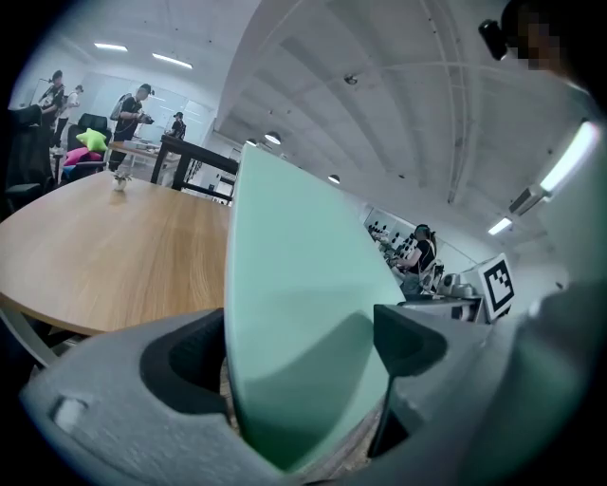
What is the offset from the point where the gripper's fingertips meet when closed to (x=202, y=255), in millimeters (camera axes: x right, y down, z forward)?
(-271, -9, 226)

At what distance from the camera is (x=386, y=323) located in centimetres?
6.6

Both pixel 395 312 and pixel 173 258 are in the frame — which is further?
pixel 173 258

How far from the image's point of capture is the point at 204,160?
69.3 cm

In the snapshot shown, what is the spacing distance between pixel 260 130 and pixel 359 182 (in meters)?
4.84

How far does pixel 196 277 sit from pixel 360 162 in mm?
6425

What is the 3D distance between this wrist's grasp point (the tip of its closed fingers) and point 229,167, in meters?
0.95

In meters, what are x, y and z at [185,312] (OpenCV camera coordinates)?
(-0.199, 0.126, 0.190)

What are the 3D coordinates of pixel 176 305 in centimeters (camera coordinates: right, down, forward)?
(-21.9, 11.6, 19.2)

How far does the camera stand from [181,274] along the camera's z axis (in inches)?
9.84

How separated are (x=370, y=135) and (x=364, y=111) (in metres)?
0.92

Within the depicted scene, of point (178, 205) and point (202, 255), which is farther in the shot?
point (178, 205)

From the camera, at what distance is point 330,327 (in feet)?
0.25

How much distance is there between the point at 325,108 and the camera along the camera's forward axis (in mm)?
3076

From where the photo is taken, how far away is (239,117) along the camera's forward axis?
430.9 cm

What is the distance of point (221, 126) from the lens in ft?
14.55

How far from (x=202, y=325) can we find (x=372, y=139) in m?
5.08

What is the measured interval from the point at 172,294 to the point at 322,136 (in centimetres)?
581.0

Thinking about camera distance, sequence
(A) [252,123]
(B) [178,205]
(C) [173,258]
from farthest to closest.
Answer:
(A) [252,123] → (B) [178,205] → (C) [173,258]

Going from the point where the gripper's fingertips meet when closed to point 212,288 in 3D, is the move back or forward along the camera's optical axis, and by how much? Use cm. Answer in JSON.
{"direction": "forward", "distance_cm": 16.1}

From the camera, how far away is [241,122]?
14.853 feet

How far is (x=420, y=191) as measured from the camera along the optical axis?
13.964 ft

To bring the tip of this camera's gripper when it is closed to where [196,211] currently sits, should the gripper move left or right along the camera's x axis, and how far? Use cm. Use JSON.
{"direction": "left", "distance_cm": 46.6}

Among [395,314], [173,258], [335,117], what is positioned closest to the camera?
[395,314]

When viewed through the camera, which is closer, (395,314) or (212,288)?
(395,314)

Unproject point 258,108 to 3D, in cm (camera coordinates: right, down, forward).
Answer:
(-142.5, -432.6, 366.0)

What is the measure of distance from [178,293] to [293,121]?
563.4 cm
